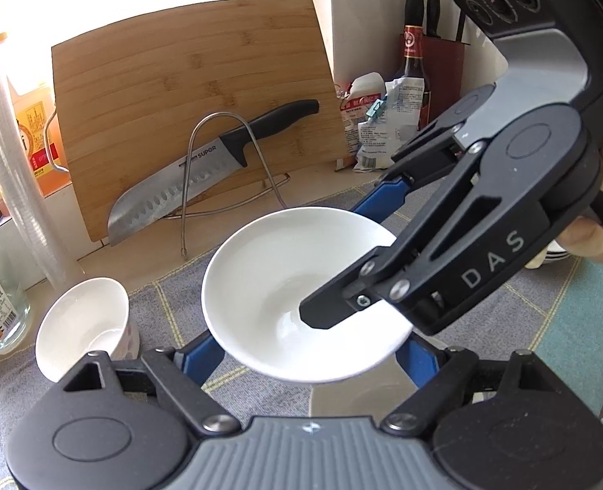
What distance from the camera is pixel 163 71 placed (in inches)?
11.61

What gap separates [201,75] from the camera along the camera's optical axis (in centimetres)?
31.6

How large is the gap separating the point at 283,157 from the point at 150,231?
0.689ft

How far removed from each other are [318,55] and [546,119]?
378 millimetres

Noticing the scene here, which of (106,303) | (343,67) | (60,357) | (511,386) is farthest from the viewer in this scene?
(343,67)

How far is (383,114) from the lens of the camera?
0.451 metres

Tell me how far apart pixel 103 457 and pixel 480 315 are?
30.8 cm

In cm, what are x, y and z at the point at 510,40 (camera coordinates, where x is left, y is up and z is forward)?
(-9.3, 9.5, 9.5)

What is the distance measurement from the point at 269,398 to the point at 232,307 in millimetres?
102

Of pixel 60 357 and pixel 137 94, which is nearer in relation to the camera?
pixel 60 357

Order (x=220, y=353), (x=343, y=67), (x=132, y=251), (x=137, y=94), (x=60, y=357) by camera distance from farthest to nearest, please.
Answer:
(x=343, y=67) > (x=132, y=251) > (x=137, y=94) > (x=60, y=357) > (x=220, y=353)

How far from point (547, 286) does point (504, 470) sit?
34.7 cm

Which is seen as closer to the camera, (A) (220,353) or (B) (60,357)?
(A) (220,353)

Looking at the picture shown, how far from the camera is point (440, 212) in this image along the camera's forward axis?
9.7 centimetres

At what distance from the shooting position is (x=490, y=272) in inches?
2.87

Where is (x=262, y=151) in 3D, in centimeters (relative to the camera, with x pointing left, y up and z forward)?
(4.8, 11.4, 36.7)

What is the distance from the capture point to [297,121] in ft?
1.243

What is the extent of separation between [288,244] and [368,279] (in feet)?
0.311

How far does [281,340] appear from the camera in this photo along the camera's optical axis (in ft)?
0.550

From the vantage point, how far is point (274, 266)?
190 mm

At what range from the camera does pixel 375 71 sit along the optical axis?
1.695 ft

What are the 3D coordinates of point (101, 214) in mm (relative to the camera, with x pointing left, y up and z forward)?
(226, 36, 300)

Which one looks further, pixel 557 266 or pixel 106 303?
pixel 557 266
